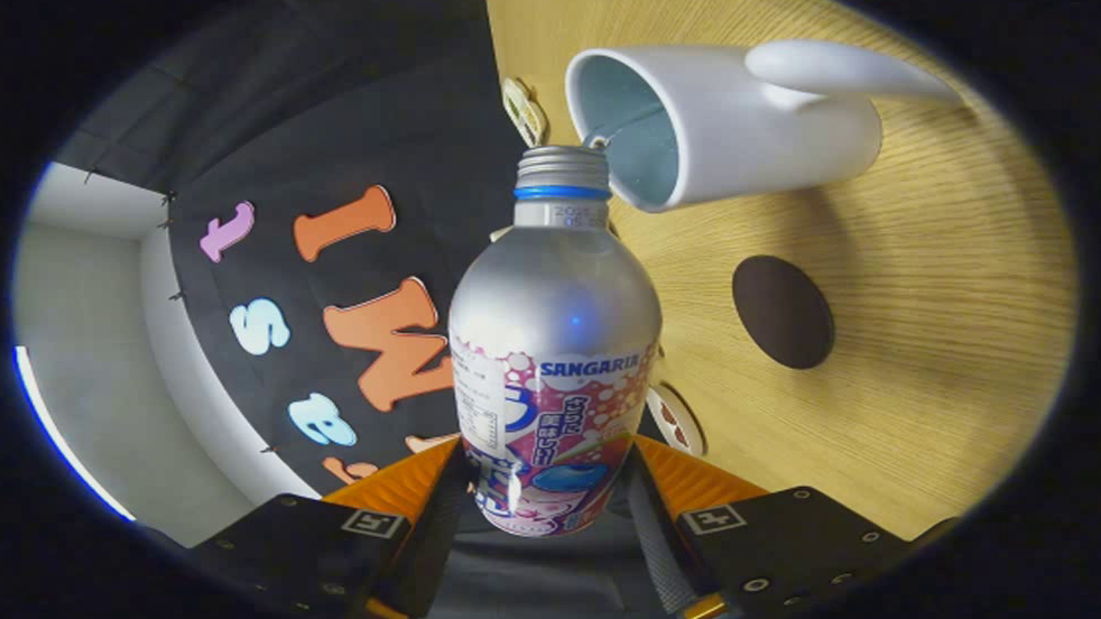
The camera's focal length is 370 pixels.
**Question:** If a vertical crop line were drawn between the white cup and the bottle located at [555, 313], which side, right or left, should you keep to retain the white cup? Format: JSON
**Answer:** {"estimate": "right"}

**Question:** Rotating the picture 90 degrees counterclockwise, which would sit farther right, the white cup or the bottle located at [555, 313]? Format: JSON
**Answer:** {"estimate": "the bottle"}

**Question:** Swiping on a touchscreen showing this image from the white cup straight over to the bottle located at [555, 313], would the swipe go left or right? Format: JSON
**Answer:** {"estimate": "left"}

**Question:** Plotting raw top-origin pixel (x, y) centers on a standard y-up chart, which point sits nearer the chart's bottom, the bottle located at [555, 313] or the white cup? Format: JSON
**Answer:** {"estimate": "the white cup"}

